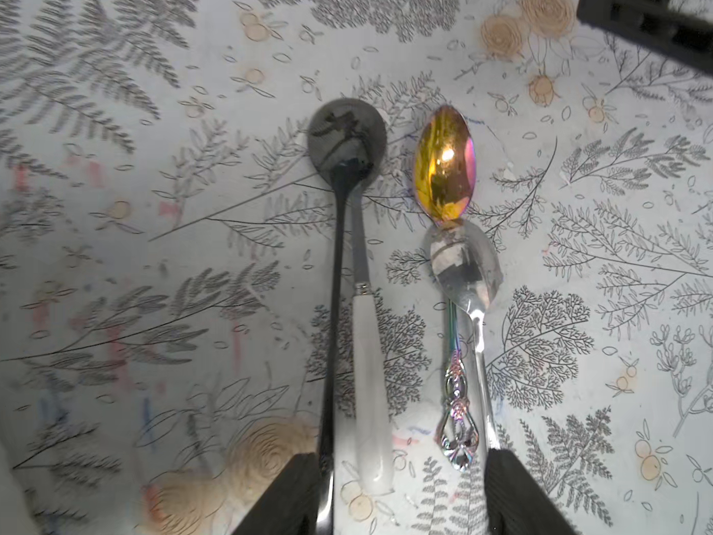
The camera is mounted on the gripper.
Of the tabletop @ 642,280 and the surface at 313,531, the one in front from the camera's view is the surface at 313,531.
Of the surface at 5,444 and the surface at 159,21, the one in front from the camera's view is the surface at 5,444.
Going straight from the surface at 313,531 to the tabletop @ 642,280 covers 20.8 centimetres.
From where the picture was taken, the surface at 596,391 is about 17.1 centimetres away.
